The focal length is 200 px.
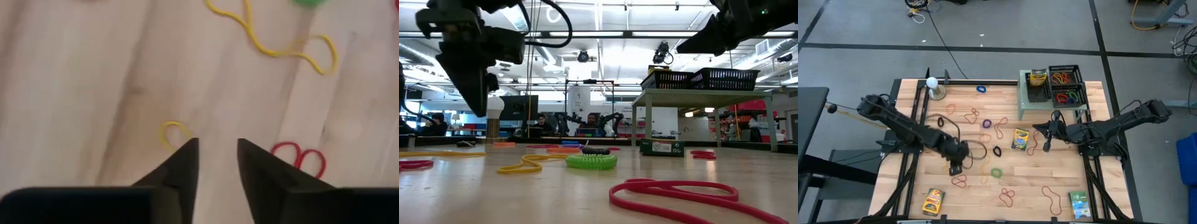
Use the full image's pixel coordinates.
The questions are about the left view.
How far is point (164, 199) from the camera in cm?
4.6

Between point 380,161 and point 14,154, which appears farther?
point 380,161

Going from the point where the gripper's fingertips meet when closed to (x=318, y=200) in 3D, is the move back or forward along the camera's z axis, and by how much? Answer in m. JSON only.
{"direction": "back", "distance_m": 0.066}

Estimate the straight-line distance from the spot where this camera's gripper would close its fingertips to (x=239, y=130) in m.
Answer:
0.064

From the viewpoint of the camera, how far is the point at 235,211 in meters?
0.173

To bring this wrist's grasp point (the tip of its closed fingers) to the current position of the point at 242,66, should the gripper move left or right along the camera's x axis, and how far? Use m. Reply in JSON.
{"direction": "right", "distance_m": 0.024}

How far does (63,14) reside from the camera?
134 mm

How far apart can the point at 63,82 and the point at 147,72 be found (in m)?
0.057

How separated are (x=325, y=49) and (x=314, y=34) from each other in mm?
18

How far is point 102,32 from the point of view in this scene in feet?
0.460

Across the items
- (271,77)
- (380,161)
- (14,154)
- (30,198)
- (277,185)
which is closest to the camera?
(30,198)

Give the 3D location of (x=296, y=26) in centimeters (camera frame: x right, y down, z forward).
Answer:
(8.4, -7.6, 17.6)

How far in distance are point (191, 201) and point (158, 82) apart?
0.318ft

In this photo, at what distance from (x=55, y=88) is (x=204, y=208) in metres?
0.143

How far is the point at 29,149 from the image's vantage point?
0.441ft

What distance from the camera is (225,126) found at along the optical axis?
0.545 feet

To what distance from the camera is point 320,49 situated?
0.601 feet

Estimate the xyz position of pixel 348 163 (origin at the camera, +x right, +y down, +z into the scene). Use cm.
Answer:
(14.6, 4.9, 19.9)

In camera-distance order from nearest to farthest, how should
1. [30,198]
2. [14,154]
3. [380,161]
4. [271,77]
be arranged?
[30,198] → [14,154] → [271,77] → [380,161]

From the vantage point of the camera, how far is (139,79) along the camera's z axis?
14.8 centimetres

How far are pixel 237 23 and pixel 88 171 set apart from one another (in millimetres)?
160

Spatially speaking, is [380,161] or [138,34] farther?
[380,161]

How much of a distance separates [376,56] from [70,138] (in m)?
0.283

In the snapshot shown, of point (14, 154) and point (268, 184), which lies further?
point (14, 154)

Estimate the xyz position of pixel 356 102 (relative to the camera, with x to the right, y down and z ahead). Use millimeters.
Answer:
(153, -12, 197)

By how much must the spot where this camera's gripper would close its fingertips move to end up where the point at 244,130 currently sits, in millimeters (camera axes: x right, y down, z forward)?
(27, -5, 61)

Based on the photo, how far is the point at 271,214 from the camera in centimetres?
6.7
